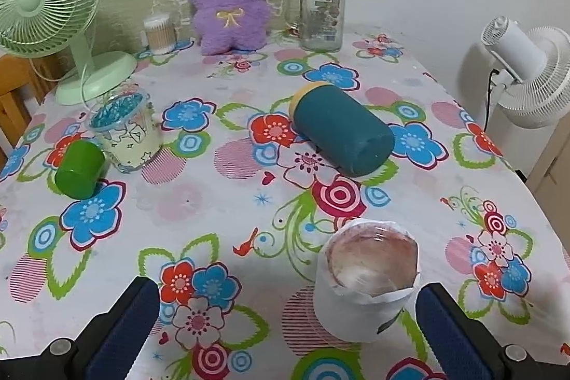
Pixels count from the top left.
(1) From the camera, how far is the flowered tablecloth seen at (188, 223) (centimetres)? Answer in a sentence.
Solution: The flowered tablecloth seen at (188, 223) lies at roughly 28.9 centimetres from the camera.
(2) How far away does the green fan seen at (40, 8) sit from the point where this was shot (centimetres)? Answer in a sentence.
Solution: Looking through the camera, the green fan seen at (40, 8) is about 29.3 centimetres away.
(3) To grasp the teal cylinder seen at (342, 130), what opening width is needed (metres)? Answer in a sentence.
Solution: The width across the teal cylinder seen at (342, 130) works out to 0.067 metres.
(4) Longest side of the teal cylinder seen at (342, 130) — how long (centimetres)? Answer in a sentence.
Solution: The longest visible dimension of the teal cylinder seen at (342, 130) is 11.8 centimetres.
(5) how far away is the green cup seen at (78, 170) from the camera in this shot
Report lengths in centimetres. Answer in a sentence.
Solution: The green cup seen at (78, 170) appears at a camera distance of 28.4 centimetres.
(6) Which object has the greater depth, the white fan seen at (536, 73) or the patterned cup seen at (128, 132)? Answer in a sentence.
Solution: Of the white fan seen at (536, 73) and the patterned cup seen at (128, 132), the camera is farther from the white fan.
